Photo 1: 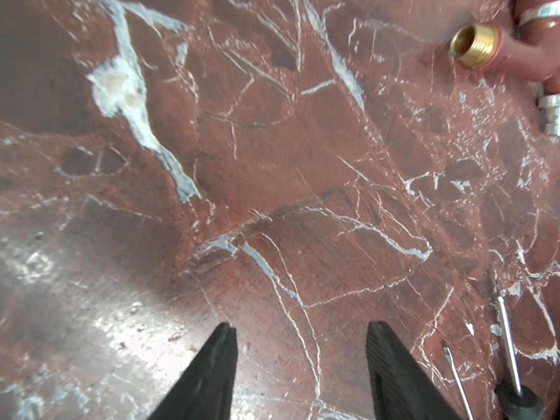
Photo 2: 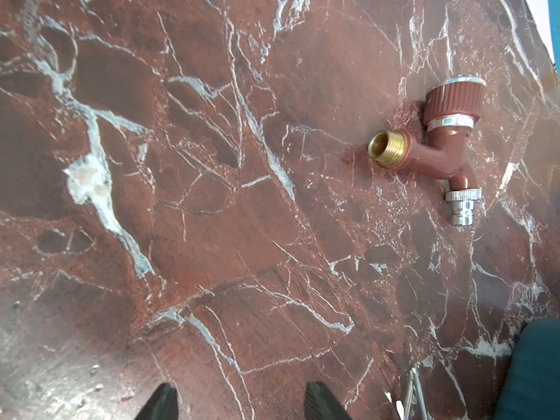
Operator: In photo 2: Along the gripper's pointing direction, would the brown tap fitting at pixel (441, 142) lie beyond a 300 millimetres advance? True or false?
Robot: false
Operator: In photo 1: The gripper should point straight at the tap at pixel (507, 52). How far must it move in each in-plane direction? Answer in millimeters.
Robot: 128 millimetres right and 74 millimetres up to line up with the tap at pixel (507, 52).
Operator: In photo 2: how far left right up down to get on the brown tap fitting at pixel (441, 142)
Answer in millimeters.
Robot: 159 millimetres right and 56 millimetres up should do it.
